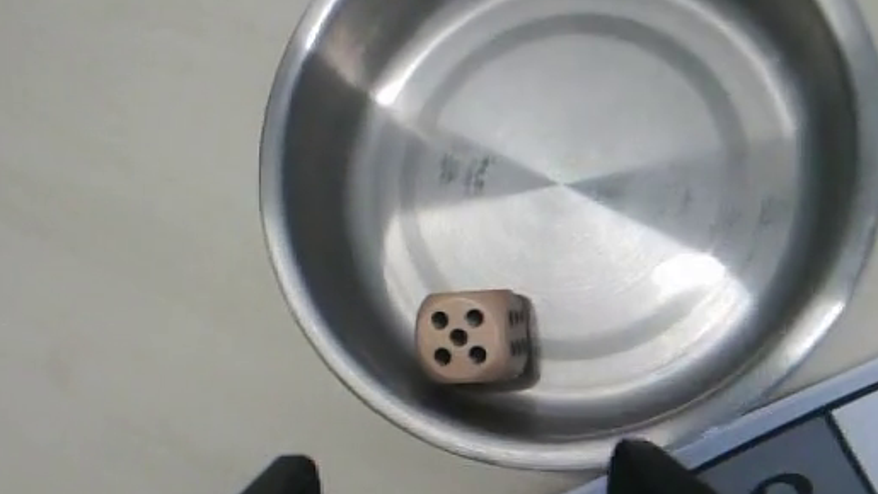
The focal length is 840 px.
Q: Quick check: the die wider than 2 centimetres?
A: Yes
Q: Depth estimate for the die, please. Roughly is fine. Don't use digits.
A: Twenty-six centimetres
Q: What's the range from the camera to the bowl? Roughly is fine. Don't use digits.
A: Twenty-eight centimetres
